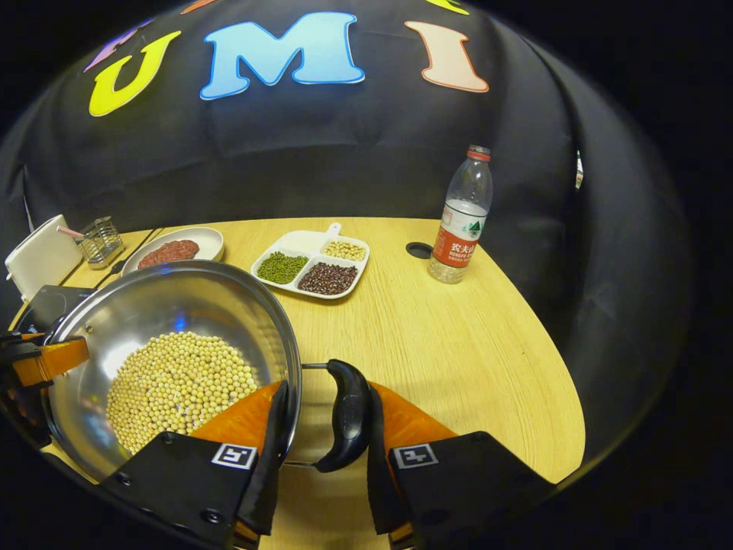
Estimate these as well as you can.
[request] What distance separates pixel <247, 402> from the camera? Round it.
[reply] 4 in.
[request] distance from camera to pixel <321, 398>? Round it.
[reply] 8 in.
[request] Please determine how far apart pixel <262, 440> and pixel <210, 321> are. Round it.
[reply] 7 in.
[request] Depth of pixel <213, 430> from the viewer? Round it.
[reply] 3 in.
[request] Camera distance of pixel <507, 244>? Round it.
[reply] 24 in.
